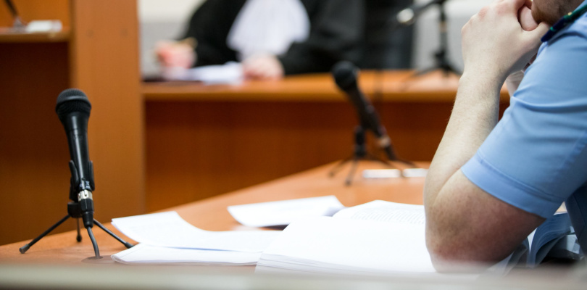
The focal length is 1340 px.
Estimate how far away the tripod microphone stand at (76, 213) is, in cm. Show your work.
Edges: (22, 246), (133, 246)
Actual size across the view: about 17.7 cm
Apparent size = 133 - 22 = 111 px
Distance from the camera = focal length * actual size / apparent size = 1340 * 17.7 / 111 = 213.7 cm
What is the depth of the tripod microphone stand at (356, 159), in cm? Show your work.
Edges: (329, 175), (392, 166)
Actual size across the view: about 14.4 cm
Apparent size = sqrt((392 - 329)^2 + (175 - 166)^2) = 64 px
Distance from the camera = focal length * actual size / apparent size = 1340 * 14.4 / 64 = 301.5 cm
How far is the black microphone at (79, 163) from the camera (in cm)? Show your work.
Edges: (79, 90), (85, 227)
Actual size across the view: about 21.8 cm
Apparent size = sqrt((85 - 79)^2 + (227 - 90)^2) = 137 px
Distance from the camera = focal length * actual size / apparent size = 1340 * 21.8 / 137 = 213.2 cm
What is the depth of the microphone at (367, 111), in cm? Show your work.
Edges: (348, 61), (388, 158)
Actual size across the view: about 23.3 cm
Apparent size = sqrt((388 - 348)^2 + (158 - 61)^2) = 105 px
Distance from the camera = focal length * actual size / apparent size = 1340 * 23.3 / 105 = 297.4 cm
